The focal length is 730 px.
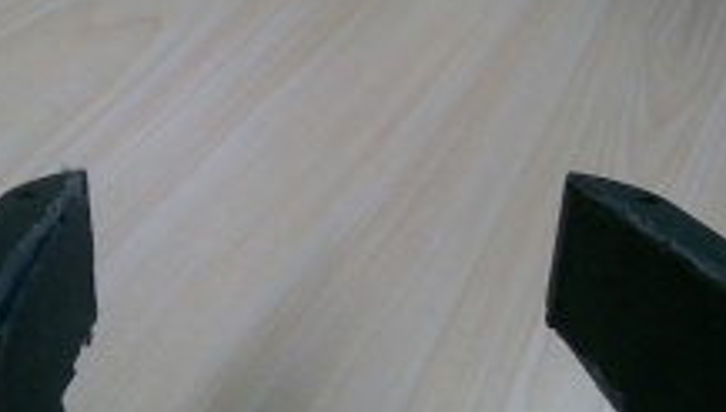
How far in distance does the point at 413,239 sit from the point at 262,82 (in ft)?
0.236

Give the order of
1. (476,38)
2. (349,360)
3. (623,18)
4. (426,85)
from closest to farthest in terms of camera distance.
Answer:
(349,360), (426,85), (476,38), (623,18)

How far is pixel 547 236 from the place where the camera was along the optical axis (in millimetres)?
237

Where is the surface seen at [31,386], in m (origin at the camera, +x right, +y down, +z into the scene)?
(-0.035, 0.019, 0.073)

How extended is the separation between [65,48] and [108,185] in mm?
56

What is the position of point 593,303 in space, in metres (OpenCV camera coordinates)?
(0.030, 0.013, 0.100)

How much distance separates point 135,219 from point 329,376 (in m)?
0.065

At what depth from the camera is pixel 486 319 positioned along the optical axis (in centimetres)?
20.9

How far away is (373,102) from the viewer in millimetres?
249

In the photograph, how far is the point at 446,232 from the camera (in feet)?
0.734

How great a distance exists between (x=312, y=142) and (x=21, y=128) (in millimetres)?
87

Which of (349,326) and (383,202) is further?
(383,202)

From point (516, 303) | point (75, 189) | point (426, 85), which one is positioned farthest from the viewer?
point (426, 85)

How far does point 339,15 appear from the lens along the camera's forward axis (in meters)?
0.272

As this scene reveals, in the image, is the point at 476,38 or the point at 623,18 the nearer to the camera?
the point at 476,38

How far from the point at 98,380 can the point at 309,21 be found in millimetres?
154

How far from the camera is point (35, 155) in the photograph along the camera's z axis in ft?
0.621

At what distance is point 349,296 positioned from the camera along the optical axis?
0.198 m

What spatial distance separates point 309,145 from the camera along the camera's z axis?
0.743 ft

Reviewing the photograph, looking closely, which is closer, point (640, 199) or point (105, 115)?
point (640, 199)

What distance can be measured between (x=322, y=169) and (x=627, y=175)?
0.114m

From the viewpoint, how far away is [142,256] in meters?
0.183

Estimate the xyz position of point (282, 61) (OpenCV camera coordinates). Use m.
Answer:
(-0.028, -0.049, 0.246)
